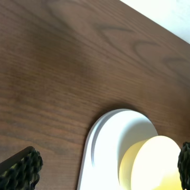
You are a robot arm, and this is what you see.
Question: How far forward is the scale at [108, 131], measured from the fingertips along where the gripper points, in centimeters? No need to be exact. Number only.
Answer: 15

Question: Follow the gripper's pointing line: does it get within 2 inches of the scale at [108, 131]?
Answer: Nope.

